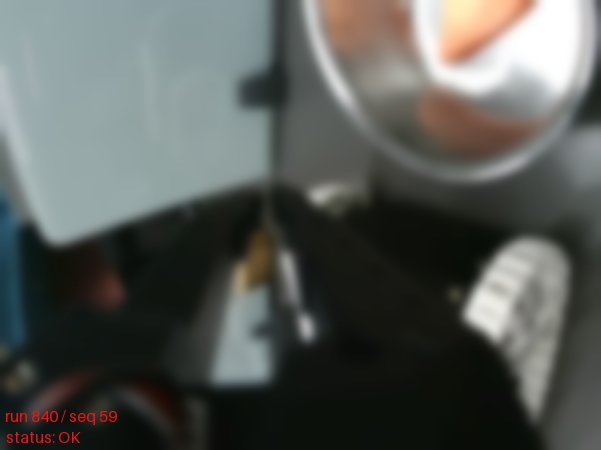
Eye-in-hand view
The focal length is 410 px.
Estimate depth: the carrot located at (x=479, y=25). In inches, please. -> 8.9 inches.
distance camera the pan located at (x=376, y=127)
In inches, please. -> 10.0 inches.
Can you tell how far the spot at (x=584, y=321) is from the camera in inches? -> 9.5 inches.
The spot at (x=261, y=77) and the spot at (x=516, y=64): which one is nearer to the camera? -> The spot at (x=516, y=64).
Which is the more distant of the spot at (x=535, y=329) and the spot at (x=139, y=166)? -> The spot at (x=139, y=166).
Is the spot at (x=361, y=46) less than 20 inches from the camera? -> Yes.
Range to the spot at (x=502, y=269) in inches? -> 8.6 inches.
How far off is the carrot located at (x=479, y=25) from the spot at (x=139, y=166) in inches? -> 17.6 inches.
